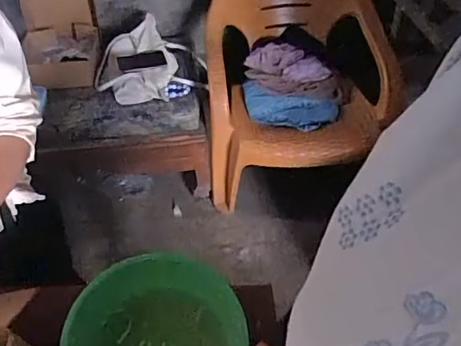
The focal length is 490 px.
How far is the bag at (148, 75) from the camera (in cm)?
172.2
